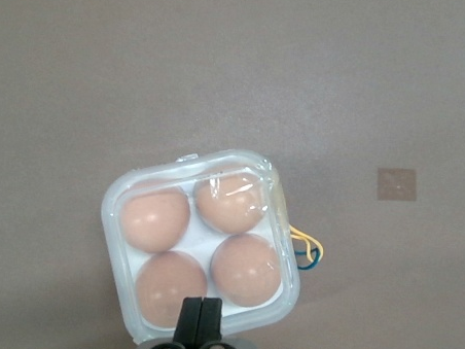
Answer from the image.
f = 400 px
Width of the orange-brown egg @ <156, 216> please. 40 millimetres
What is the depth value of the orange-brown egg @ <156, 216>? 224 millimetres
